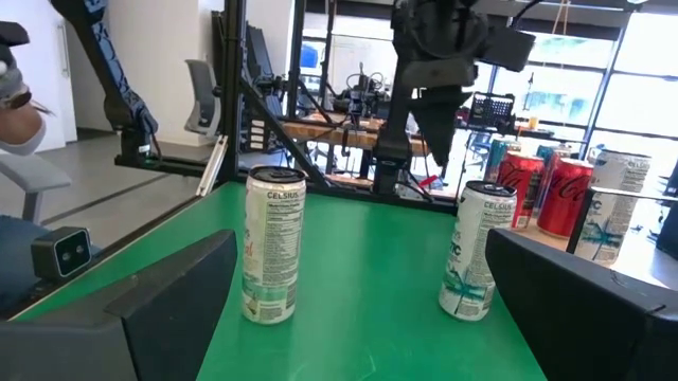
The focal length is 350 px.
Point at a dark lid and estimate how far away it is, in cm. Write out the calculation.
Position in the image: (279, 175)
Opposite edges: (249, 175), (304, 175)
Size in pixels = 304 - 249 = 55 px
True size ≈ 5.3 cm
Depth = focal length * true size / size in pixels = 350 * 5.3 / 55 = 33.7 cm
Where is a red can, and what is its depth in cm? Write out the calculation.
Position in the image: (570, 178)
Opposite edges: (552, 234), (576, 160)
Size in pixels = sqrt((576 - 552)^2 + (234 - 160)^2) = 78 px
True size ≈ 12.6 cm
Depth = focal length * true size / size in pixels = 350 * 12.6 / 78 = 56.5 cm
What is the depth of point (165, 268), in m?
0.076
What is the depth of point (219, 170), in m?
0.829
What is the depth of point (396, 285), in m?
0.479
